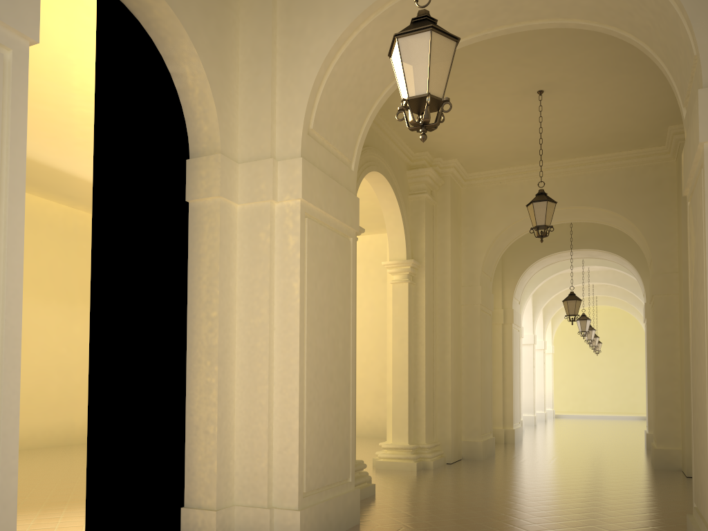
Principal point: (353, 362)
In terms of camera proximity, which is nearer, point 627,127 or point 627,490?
point 627,490

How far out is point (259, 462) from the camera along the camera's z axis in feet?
20.2

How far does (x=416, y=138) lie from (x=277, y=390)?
777 cm

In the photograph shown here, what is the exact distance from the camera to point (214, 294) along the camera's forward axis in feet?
20.0

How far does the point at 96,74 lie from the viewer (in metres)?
5.30

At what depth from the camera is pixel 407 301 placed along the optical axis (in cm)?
1244

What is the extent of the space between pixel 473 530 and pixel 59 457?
10818 millimetres

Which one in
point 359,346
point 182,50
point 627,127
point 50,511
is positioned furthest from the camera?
point 359,346

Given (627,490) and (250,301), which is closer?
(250,301)

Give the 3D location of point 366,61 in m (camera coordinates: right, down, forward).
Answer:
(0.13, -3.29, 6.62)

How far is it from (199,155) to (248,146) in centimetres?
52

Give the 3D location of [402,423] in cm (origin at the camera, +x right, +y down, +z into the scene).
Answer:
(100, 126, 1238)

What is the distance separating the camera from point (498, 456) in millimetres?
14506

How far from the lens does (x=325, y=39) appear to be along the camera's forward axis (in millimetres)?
6159

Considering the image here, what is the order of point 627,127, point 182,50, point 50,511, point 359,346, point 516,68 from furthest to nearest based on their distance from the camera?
point 359,346 > point 627,127 > point 516,68 > point 50,511 > point 182,50

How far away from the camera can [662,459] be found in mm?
12278

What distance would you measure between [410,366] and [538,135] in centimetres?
519

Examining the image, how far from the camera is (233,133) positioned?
20.8ft

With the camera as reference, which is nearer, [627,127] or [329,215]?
[329,215]

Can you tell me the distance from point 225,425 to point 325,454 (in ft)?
3.81

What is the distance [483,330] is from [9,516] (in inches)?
481

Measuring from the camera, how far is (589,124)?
11350 millimetres

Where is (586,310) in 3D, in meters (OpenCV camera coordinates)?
(14.62, -3.22, 38.04)
